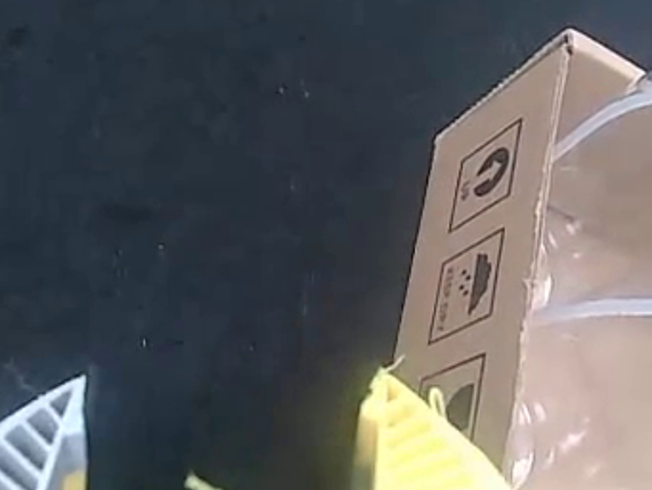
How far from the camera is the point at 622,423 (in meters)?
0.239

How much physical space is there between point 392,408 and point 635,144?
0.330 ft

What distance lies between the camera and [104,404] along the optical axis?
0.175 meters

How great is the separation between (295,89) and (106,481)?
113 millimetres

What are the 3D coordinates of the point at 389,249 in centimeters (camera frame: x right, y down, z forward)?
(1.6, 0.1, 22.6)

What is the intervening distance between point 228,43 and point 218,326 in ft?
0.250

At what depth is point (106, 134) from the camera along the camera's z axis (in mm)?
197

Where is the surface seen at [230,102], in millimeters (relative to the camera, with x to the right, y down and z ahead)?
(-24, -36, 218)

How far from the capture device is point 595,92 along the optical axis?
0.636 feet

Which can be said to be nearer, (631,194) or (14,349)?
(14,349)

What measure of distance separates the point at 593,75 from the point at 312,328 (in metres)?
0.080

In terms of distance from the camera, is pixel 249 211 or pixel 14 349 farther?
pixel 249 211

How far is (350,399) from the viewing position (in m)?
0.204

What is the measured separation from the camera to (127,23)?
21.1 centimetres

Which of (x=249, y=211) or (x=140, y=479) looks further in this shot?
(x=249, y=211)

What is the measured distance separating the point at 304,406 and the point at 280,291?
0.090ft

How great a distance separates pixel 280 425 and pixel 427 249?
58mm

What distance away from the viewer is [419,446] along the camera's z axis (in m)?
0.122

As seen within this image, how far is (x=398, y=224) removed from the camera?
0.230m

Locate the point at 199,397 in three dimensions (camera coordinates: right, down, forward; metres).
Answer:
(-0.027, 0.033, 0.186)

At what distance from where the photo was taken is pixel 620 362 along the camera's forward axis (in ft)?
0.810
